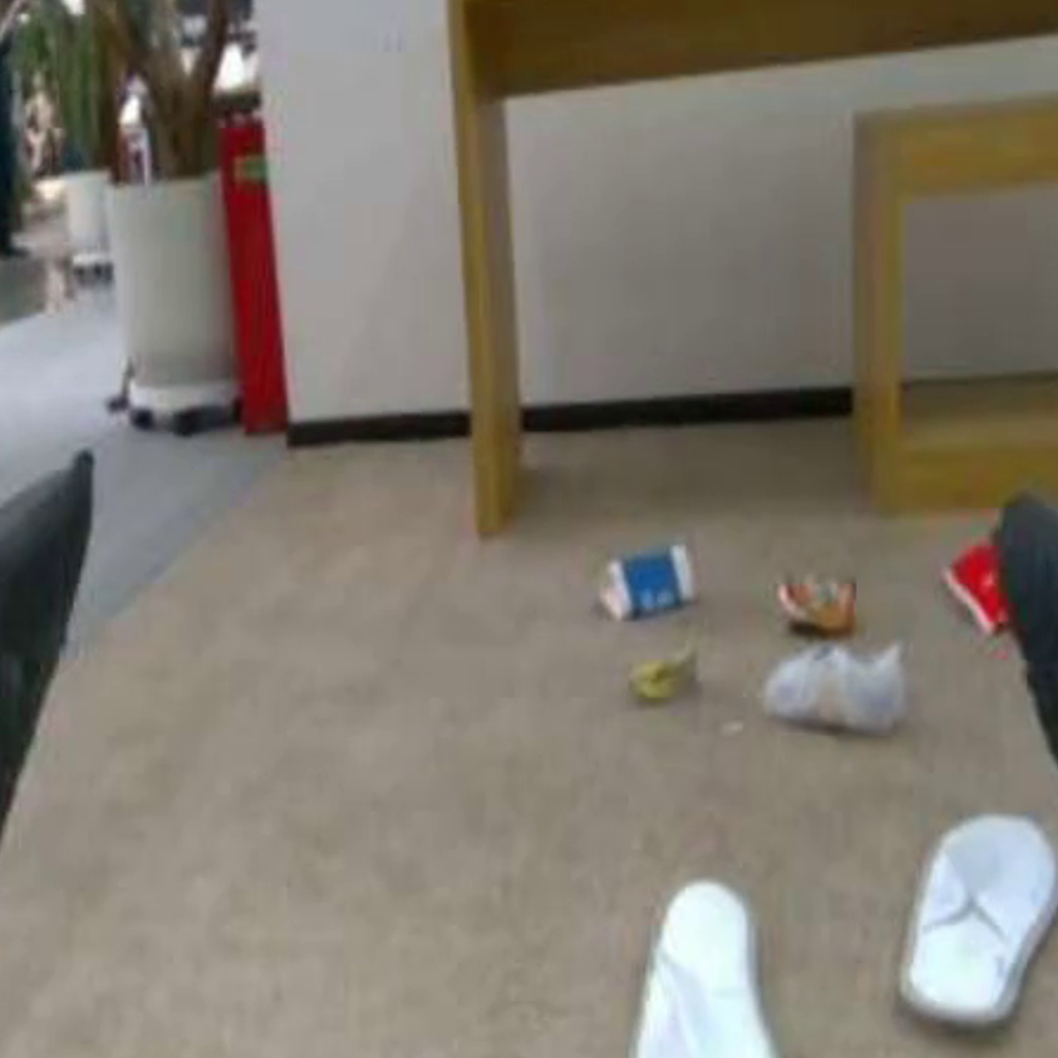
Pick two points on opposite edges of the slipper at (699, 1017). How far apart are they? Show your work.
True span: about 8.0 cm
Edge pixels: (641, 1017), (762, 1017)
Apparent span = 762 - 641 = 121 px
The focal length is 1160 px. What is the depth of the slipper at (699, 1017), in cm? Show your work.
Distance = focal length * true span / apparent span = 1160 * 8.0 / 121 = 76.7 cm
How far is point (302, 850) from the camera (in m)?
1.061
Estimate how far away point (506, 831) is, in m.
1.052
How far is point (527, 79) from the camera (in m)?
2.054
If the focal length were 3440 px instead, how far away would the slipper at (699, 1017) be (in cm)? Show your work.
Distance = focal length * true span / apparent span = 3440 * 8.0 / 121 = 227.4 cm
